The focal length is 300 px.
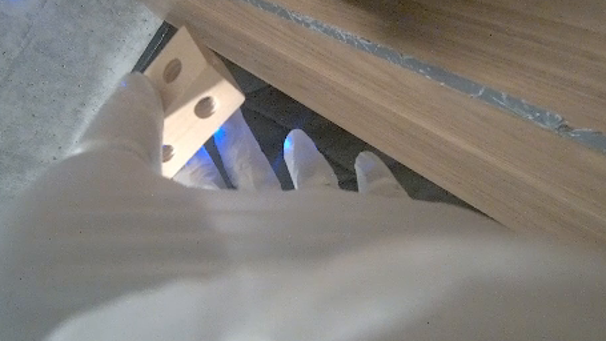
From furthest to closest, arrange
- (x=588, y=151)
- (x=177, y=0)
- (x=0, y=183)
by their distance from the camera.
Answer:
(x=0, y=183) > (x=177, y=0) > (x=588, y=151)

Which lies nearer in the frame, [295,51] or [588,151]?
[588,151]

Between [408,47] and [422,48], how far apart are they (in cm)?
1.2

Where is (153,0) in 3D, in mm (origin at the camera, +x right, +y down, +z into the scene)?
(-335, -348, 635)

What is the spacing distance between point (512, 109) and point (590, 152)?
4.8 centimetres

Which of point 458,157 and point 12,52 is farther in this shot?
point 12,52

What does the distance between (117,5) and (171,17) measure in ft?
0.55

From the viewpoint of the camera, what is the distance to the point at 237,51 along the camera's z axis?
541 mm

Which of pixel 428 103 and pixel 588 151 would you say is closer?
pixel 588 151

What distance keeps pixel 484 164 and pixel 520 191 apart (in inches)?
1.59

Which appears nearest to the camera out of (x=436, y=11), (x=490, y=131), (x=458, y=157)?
(x=436, y=11)

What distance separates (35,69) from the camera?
2.060 feet

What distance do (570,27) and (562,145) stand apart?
9.9 cm

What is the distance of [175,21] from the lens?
2.257ft

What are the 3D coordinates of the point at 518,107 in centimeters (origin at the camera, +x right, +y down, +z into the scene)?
(13.6, -3.7, 21.3)

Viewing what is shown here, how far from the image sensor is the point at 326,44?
0.30 m

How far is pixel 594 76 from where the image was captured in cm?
16.2

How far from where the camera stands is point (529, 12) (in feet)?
0.51

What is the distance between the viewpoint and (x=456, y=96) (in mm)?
245

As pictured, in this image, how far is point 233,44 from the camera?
517 millimetres

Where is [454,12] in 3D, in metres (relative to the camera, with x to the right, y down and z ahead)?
(0.081, -0.079, 0.179)

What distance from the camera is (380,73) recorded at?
0.939ft

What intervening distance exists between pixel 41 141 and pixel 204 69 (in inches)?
34.71
